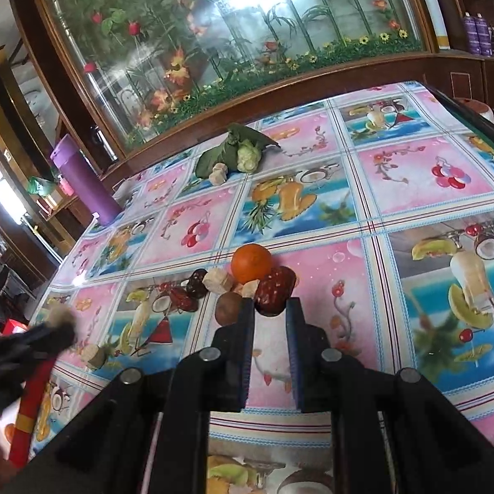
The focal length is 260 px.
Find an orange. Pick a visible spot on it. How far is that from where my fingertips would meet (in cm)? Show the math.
Where the fingertips would meet: at (270, 313), depth: about 12.9 cm
Orange: at (253, 261), depth: about 18.7 cm
Forward = object depth - fingertip depth = 18.7 - 12.9 = 5.8 cm
Right of the fingertips: about -1.2 cm
Down from the fingertips: about -2.2 cm
Straight-line distance = sqrt(forward^2 + right^2 + down^2) = sqrt(5.8^2 + (-1.2)^2 + (-2.2)^2) = 6.3 cm
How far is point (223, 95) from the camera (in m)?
1.120
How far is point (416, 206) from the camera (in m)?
0.196
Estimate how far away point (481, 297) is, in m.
0.119
